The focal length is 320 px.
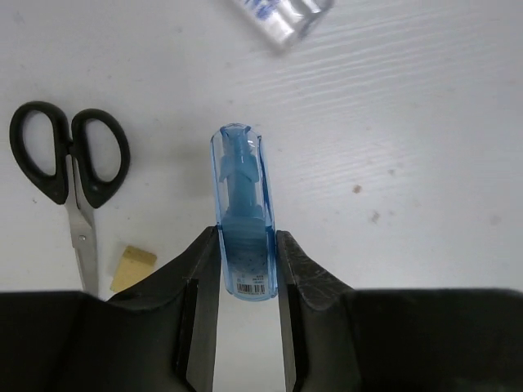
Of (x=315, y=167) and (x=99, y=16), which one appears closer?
(x=99, y=16)

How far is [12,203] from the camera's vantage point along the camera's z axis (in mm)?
201

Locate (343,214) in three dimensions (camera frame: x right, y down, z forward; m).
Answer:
(0.054, 0.010, 0.218)

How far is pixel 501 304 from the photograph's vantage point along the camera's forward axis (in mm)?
33

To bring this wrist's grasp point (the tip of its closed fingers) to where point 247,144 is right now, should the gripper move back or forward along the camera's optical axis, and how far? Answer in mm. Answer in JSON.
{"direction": "back", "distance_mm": 27}

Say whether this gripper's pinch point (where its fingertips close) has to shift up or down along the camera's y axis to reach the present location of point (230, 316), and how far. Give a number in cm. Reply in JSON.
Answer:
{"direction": "down", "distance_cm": 7.6}

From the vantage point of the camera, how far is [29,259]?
0.221 metres

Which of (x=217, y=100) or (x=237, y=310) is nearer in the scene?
(x=217, y=100)

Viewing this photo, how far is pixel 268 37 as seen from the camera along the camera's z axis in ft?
0.549

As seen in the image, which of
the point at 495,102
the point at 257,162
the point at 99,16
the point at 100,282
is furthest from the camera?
the point at 100,282

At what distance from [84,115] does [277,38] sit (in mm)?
113

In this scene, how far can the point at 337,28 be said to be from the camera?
16.7 cm

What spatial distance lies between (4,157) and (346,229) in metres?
0.220

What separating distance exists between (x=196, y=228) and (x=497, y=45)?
0.682ft

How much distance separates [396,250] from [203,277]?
18.3cm

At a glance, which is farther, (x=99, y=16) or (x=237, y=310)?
(x=237, y=310)

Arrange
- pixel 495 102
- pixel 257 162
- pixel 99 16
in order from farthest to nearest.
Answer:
1. pixel 495 102
2. pixel 99 16
3. pixel 257 162

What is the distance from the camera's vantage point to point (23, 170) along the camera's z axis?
186mm

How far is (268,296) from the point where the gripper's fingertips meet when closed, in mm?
35

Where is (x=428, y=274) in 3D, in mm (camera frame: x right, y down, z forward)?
(127, 57, 246)

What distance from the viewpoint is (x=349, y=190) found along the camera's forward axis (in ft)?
0.688

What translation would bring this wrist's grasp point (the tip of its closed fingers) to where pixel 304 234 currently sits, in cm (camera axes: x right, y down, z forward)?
(3.4, 0.7, 7.4)

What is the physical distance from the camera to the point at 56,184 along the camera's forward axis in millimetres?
191

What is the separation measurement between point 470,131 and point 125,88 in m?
0.206

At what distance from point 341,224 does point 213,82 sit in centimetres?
12.4

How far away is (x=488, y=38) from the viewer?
0.567 feet

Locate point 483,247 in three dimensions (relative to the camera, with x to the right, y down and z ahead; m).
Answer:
(0.165, 0.035, 0.237)
